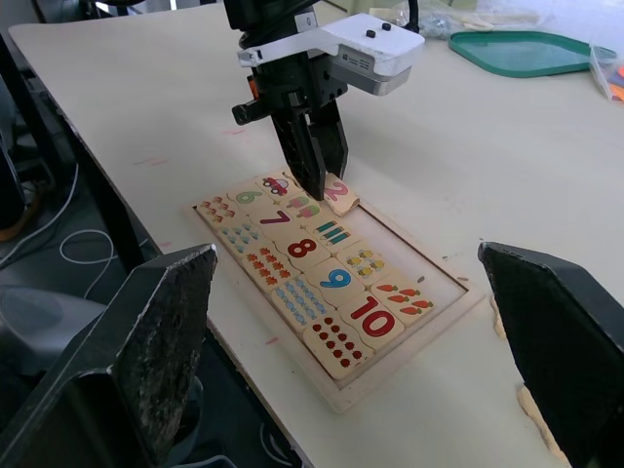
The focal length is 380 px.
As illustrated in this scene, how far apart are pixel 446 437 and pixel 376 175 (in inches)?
8.71

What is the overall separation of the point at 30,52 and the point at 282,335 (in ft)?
1.957

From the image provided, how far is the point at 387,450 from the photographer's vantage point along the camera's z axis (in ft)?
0.586

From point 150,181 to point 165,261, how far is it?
27.6cm

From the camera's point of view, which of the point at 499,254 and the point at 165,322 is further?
the point at 499,254

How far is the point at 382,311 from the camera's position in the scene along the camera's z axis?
234 mm

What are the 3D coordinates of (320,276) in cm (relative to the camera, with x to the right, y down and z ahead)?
(0.6, 2.8, 25.2)

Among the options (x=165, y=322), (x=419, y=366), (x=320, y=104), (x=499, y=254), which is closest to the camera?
(x=165, y=322)

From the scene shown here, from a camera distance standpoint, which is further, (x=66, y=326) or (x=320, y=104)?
(x=66, y=326)

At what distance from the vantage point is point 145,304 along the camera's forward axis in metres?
0.065

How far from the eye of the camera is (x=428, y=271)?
0.861 feet

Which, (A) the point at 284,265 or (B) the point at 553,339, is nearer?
(B) the point at 553,339

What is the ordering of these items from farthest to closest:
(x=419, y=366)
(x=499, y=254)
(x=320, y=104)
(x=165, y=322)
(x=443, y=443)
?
1. (x=320, y=104)
2. (x=419, y=366)
3. (x=443, y=443)
4. (x=499, y=254)
5. (x=165, y=322)

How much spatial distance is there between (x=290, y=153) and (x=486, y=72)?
0.412m

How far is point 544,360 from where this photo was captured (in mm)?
74

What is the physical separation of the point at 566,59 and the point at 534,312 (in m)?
0.694

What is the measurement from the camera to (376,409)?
193mm

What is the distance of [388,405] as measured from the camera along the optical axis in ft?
0.638

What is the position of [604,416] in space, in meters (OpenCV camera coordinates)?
(0.047, 0.029, 0.061)

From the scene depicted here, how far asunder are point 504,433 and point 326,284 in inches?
4.88

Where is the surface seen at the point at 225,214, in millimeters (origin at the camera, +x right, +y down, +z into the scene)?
(-66, -15, 294)

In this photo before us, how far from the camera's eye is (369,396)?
19.8 cm

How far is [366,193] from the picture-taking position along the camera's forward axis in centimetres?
32.5
